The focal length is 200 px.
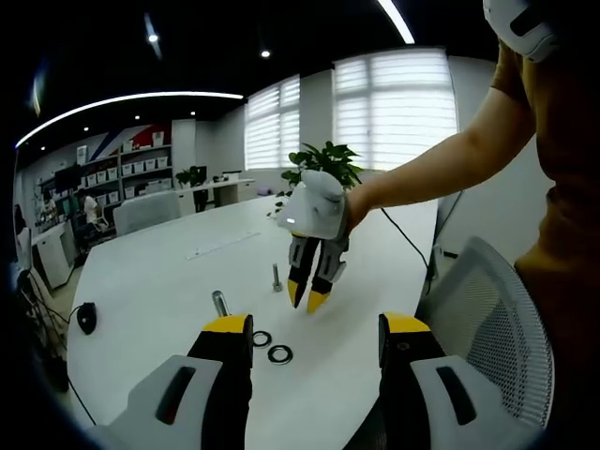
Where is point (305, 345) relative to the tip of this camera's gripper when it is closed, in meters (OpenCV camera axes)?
(-0.009, 0.113, 0.145)

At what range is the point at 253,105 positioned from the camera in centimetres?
360.6

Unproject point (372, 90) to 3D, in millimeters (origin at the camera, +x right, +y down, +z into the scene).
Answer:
(847, -1861, 2054)

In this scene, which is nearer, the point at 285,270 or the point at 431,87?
the point at 285,270

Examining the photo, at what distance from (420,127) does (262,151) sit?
2951mm

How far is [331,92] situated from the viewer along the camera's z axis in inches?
94.39

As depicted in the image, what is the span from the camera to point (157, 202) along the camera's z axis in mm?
1236

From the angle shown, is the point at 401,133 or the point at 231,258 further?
the point at 401,133

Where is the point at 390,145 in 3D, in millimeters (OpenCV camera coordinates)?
(1019, -1059, 2169)

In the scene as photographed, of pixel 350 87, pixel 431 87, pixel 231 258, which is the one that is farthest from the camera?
pixel 350 87

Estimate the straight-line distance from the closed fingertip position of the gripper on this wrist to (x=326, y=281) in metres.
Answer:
0.155

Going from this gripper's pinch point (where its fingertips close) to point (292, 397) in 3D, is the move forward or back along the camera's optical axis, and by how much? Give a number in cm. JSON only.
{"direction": "forward", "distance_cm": 6.0}

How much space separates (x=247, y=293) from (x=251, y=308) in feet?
0.165

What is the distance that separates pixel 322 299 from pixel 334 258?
6.4 cm

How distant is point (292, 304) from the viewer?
0.982 feet

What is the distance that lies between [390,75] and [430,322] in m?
2.789

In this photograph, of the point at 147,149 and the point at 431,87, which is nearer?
the point at 431,87

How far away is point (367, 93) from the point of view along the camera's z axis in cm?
211.6

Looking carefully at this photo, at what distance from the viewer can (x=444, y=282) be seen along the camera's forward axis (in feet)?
0.996

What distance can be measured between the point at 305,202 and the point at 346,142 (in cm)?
265.6

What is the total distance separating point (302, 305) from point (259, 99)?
14.354 ft

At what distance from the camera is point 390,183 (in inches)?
10.51

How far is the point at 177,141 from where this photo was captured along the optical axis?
12.405ft

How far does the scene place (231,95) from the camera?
3331 mm

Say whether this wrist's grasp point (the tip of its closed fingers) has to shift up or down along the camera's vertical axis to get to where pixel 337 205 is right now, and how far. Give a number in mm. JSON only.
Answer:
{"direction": "up", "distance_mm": 86}

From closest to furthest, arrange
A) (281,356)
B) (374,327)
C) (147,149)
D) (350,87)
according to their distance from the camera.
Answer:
(281,356) → (374,327) → (350,87) → (147,149)

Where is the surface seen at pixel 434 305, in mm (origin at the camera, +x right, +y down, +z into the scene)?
(244, 145, 309)
